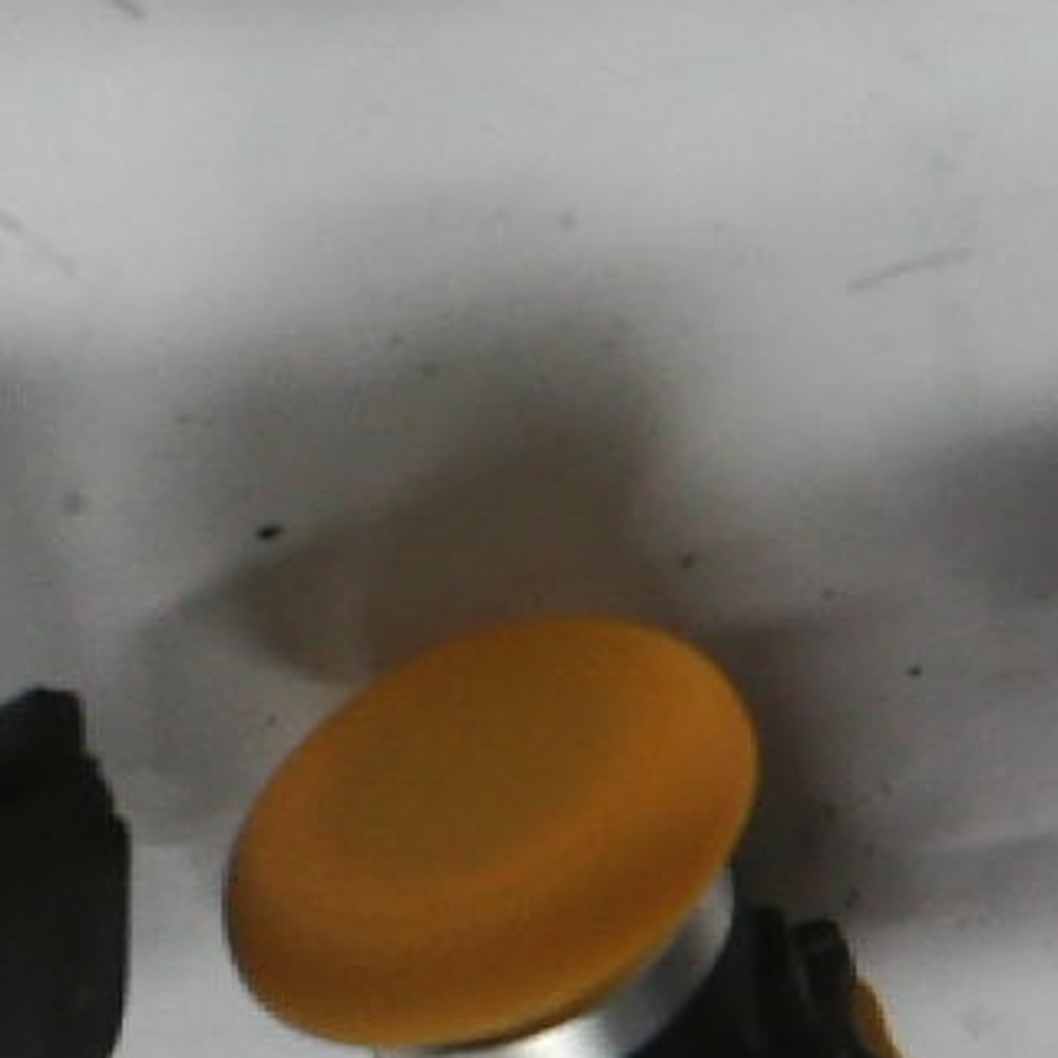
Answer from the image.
Measured from the camera, the yellow-capped push-button is 11cm away.
To grasp the yellow-capped push-button, the gripper must open about 4cm.
